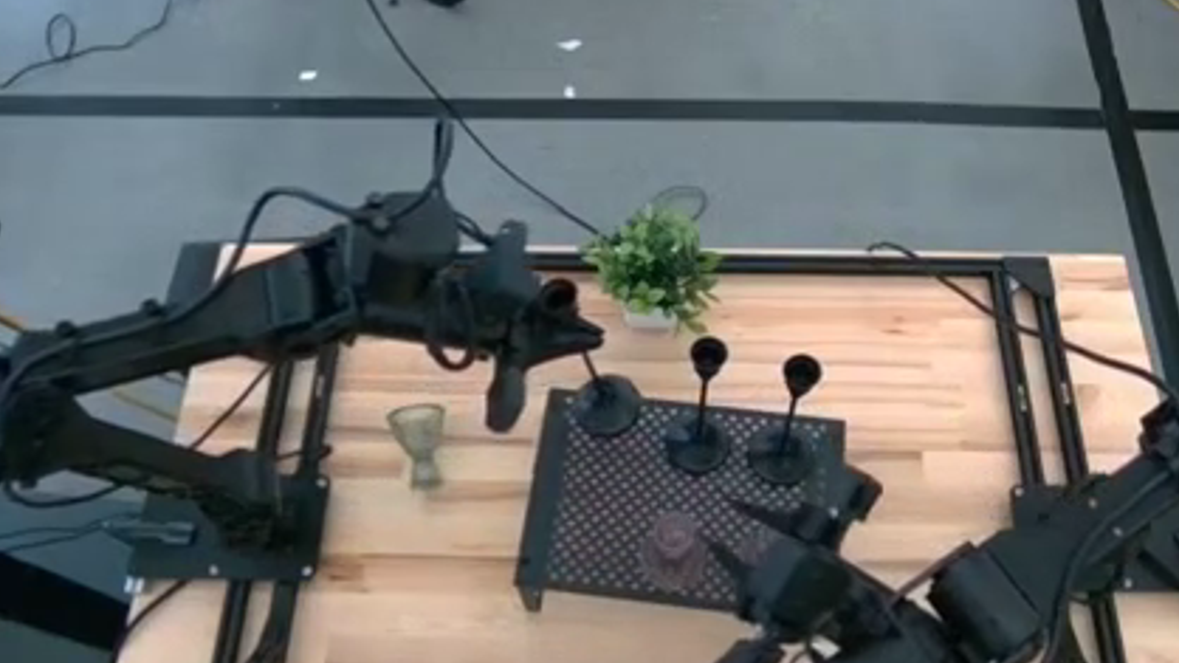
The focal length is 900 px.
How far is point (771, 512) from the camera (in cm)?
68.9
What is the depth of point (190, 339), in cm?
65.3
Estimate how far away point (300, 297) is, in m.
0.659
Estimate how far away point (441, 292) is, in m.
0.707
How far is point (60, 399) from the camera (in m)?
0.657
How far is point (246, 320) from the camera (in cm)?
65.4
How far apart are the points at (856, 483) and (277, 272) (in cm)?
45.3
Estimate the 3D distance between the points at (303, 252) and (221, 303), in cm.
7.0
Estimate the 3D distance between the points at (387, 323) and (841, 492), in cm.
36.8
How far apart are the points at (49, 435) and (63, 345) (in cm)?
7.6
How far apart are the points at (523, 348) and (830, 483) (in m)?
0.264
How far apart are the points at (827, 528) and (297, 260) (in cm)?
44.5
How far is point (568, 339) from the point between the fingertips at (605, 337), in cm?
4.2
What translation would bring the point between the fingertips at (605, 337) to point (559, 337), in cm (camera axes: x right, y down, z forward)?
-3.6, 0.2, -3.3
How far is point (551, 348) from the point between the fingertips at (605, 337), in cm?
4.9
